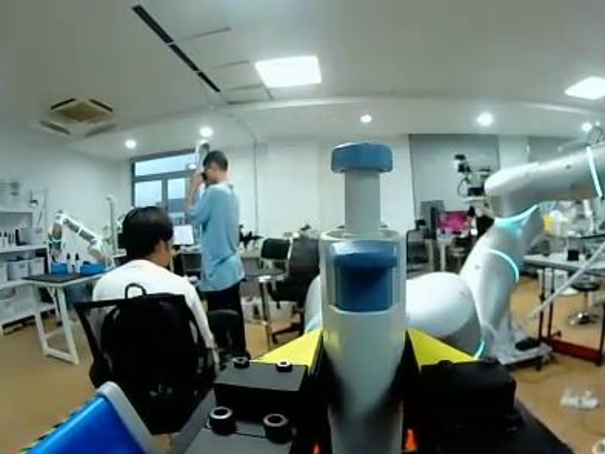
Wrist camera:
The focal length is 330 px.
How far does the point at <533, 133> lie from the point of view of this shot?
480 centimetres
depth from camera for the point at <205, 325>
128 centimetres
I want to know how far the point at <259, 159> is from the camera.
540 centimetres
